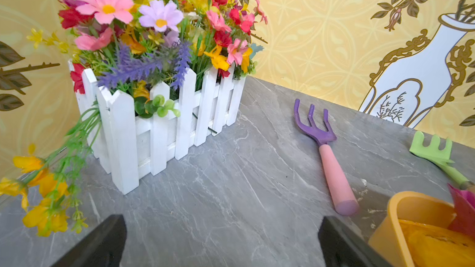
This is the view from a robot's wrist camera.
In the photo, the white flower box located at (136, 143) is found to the left of the gripper.
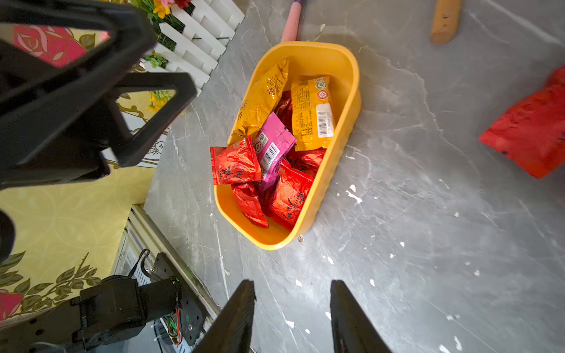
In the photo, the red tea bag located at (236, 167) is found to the left of the gripper.
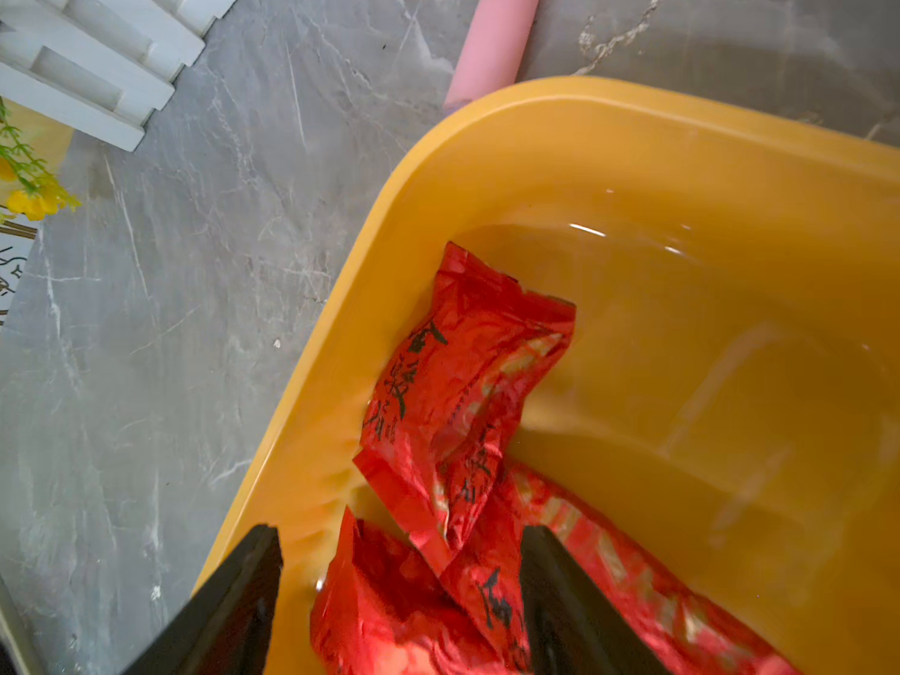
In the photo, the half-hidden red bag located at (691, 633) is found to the right of the gripper.
